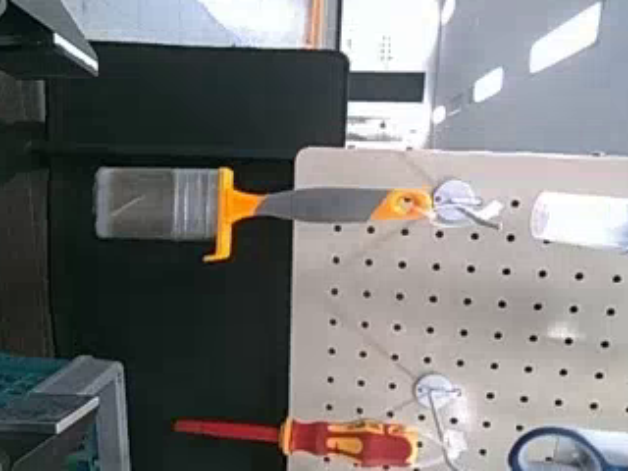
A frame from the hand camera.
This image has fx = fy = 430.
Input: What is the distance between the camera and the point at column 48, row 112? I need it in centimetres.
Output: Maybe 42.0 cm.
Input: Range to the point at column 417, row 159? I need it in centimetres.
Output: Maybe 35.4 cm.
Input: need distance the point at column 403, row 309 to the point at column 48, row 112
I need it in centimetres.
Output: Looks like 39.5 cm.
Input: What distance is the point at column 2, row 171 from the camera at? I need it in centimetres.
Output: Around 37.6 cm.
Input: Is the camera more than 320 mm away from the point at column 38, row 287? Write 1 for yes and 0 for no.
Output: 1
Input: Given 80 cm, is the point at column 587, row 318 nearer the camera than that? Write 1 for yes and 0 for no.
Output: 1
